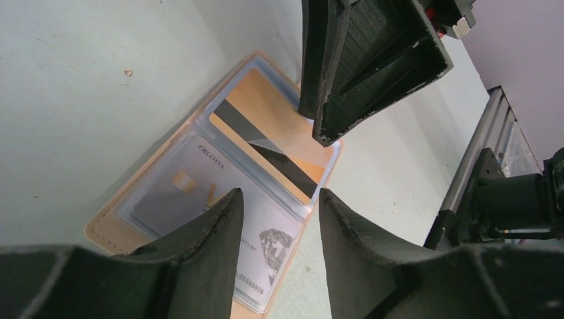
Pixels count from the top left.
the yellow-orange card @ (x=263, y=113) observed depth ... 7.6 in
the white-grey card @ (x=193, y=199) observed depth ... 6.2 in
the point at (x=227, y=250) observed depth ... 4.0 in
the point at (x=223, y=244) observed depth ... 3.8 in
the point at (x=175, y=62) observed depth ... 6.7 in
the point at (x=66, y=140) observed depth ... 5.1 in
